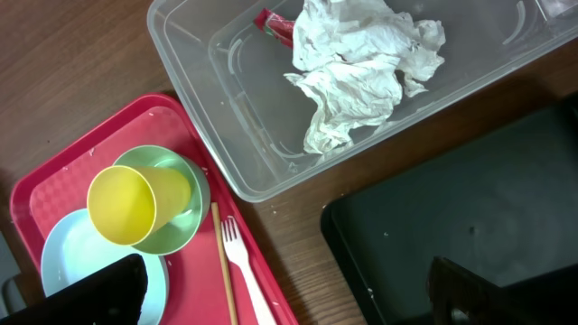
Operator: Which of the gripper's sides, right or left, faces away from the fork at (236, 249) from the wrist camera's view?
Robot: right
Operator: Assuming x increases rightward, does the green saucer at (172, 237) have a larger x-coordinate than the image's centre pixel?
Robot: no
